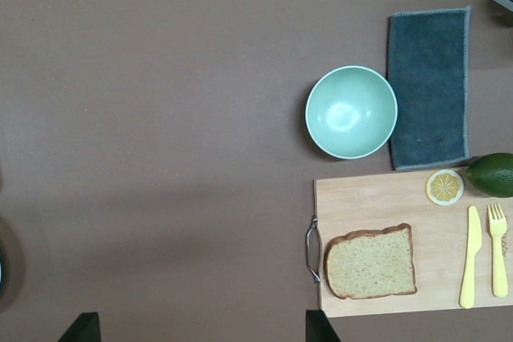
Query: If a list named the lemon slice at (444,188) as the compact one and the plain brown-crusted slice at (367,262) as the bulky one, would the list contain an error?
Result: no
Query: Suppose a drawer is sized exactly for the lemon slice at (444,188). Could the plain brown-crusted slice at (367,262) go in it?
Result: no
